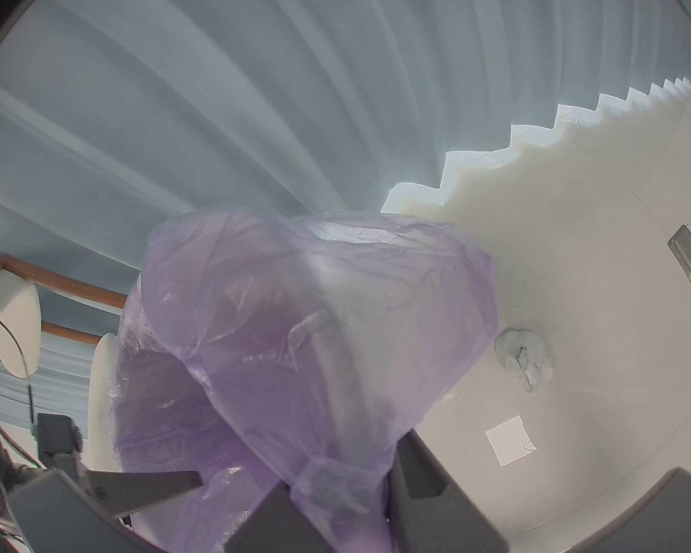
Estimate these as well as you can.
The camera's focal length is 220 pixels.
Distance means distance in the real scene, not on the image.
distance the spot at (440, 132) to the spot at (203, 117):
44.3 centimeters.
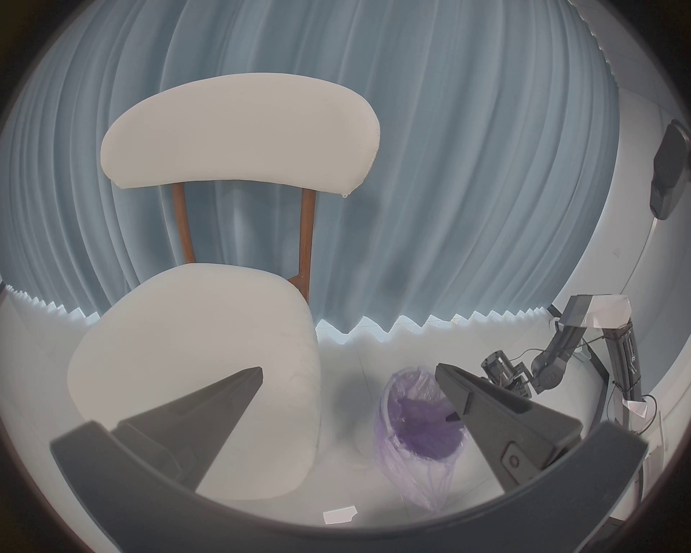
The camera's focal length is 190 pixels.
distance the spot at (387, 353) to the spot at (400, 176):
67.5 centimeters.
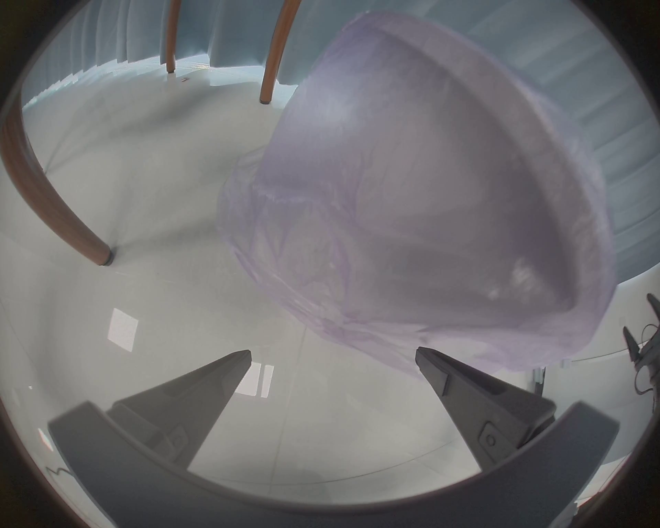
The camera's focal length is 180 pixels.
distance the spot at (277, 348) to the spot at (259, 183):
22.9 centimeters.
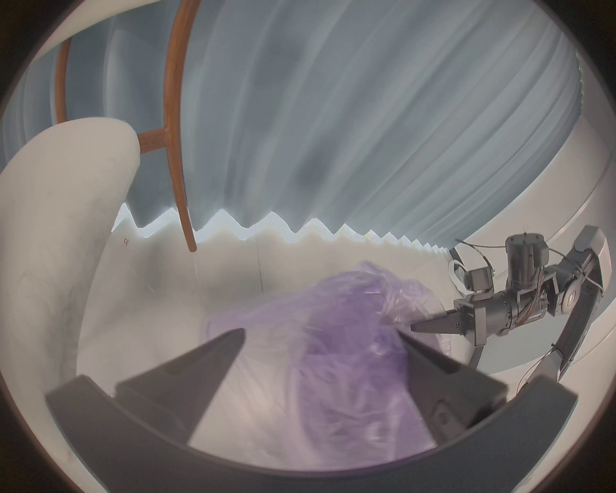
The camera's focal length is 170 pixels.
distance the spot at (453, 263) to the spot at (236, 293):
208.6 centimeters.
